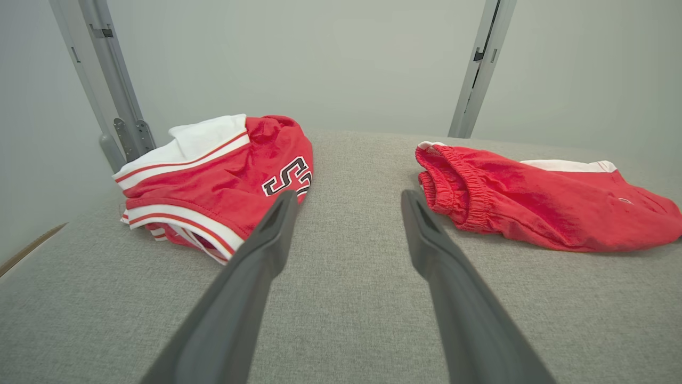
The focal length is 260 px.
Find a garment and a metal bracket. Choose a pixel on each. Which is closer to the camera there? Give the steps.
Garment: at (202, 185), depth: about 23.3 cm
Metal bracket: at (119, 124), depth: about 74.1 cm
Depths: 23.3 < 74.1
Closer to the camera: garment
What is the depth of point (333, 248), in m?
0.24
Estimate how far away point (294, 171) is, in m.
0.32
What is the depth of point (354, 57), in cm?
70.8
